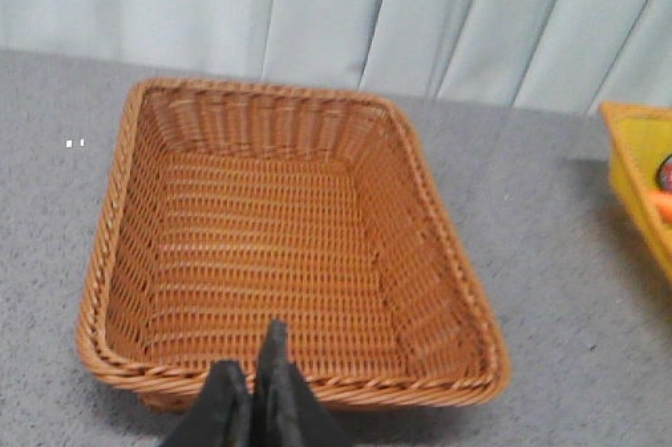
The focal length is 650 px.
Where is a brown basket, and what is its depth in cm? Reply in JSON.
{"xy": [262, 203], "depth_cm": 54.8}
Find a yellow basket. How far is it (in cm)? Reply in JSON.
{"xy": [648, 134], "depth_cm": 63.8}
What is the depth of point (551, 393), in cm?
44.7
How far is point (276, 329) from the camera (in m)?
0.133
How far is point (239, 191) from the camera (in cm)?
55.8
